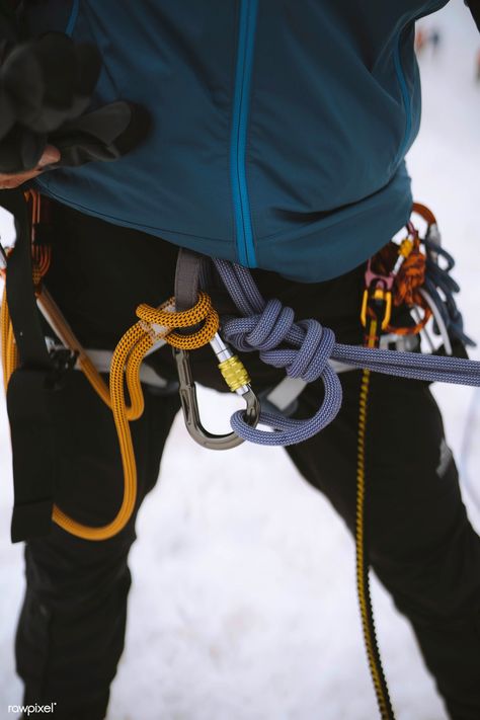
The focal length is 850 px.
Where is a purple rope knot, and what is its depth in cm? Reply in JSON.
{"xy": [306, 351], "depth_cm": 67.1}
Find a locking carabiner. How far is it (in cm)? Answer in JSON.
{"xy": [234, 385], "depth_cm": 68.3}
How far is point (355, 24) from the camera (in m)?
0.597
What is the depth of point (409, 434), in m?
0.798
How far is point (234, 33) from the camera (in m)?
0.575
